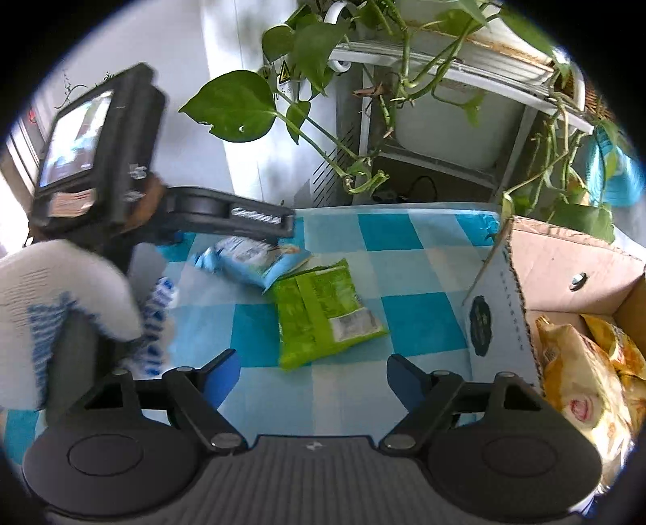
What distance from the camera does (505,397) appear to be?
6.8cm

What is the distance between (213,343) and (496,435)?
18.8 centimetres

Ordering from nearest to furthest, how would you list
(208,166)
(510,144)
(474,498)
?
(474,498), (208,166), (510,144)

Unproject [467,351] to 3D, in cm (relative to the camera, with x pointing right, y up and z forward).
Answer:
(10.9, -5.3, 18.9)

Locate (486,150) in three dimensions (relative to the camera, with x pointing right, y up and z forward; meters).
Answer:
(0.281, 0.204, 0.398)

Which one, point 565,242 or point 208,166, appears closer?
point 565,242

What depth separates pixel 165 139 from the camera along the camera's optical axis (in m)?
0.26

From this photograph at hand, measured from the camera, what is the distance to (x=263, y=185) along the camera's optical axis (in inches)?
12.51

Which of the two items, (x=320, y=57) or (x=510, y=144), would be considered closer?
(x=320, y=57)

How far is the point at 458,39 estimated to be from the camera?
0.431ft

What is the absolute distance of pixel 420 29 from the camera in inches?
5.86

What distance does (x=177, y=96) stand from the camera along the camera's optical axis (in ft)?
0.70

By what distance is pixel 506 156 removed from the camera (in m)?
0.37

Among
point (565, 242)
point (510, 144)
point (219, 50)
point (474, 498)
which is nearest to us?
point (474, 498)

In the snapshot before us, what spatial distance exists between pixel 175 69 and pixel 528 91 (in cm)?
28.3

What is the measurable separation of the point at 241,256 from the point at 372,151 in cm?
34.8

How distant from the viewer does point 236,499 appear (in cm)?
3.8

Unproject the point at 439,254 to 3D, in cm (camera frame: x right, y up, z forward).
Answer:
(11.7, 2.1, 26.3)

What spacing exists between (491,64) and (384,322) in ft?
0.77

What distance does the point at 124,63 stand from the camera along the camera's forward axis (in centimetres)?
19.4

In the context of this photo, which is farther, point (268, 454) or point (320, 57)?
point (320, 57)

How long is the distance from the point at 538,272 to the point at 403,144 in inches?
15.19

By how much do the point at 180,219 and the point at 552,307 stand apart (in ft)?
0.88
